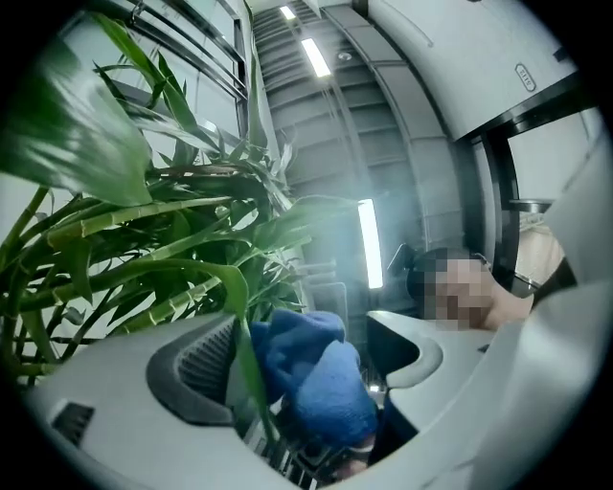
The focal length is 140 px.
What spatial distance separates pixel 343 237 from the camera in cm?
217.6

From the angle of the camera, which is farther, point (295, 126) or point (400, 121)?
point (295, 126)

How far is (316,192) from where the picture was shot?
7.014ft

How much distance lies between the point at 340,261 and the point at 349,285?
44.5 cm

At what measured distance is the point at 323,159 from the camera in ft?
6.58

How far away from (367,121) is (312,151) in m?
0.99

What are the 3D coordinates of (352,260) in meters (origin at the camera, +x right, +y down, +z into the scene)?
(0.732, 0.277, 2.203)

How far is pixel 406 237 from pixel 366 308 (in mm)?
1362

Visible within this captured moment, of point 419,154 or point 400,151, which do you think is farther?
point 400,151

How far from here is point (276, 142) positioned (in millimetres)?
2053

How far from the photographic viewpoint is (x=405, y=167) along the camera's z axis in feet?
5.67

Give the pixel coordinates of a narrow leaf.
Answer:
[244,354]

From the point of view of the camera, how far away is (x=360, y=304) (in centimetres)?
230.6

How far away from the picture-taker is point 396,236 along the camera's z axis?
1.97 m

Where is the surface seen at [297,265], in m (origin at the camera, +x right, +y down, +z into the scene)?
(-0.129, 0.319, 2.033)

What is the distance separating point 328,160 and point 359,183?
0.59 meters

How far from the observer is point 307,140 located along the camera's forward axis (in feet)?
6.53

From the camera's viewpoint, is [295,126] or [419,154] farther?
[295,126]

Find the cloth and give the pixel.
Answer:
(330, 392)
